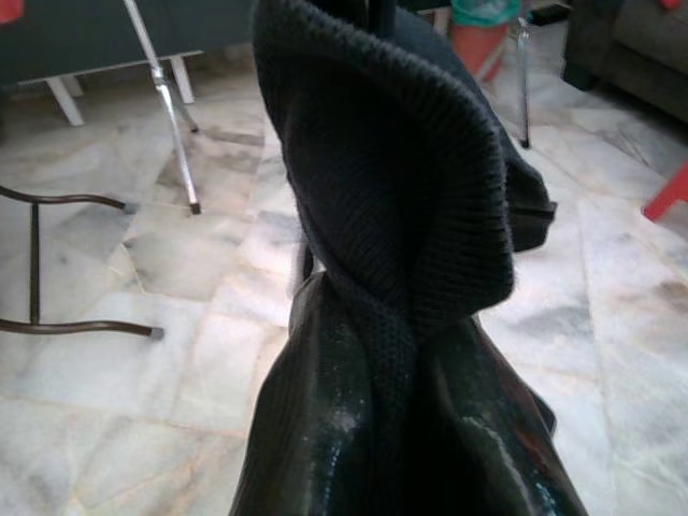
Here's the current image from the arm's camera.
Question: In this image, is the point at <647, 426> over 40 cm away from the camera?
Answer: yes

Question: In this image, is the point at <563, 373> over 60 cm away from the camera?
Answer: yes

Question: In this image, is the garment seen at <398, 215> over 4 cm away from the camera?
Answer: yes

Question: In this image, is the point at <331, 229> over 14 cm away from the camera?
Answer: no

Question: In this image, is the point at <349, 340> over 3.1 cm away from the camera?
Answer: yes

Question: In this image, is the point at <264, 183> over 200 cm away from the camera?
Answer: no

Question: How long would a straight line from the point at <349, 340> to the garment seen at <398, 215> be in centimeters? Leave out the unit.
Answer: 2.0

